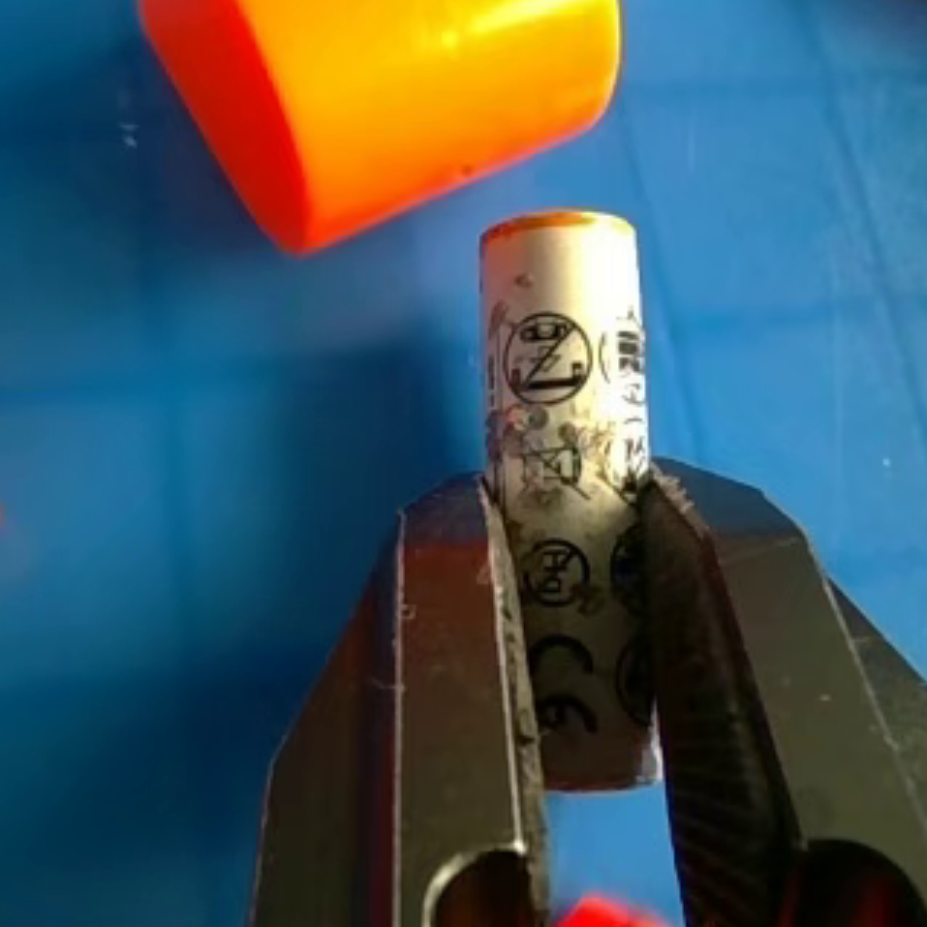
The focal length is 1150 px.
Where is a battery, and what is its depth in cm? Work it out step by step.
Position in the image: (562, 434)
Opposite edges: (562, 213), (578, 788)
Size in pixels = √((578 − 562)² + (788 − 213)²) = 575 px
Real size ≈ 4.7 cm
Depth = focal length × real size ÷ size in pixels = 1150 × 4.7 ÷ 575 = 9.4 cm
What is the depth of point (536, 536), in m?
0.092
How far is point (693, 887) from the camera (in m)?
0.074
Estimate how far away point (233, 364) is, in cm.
11.9
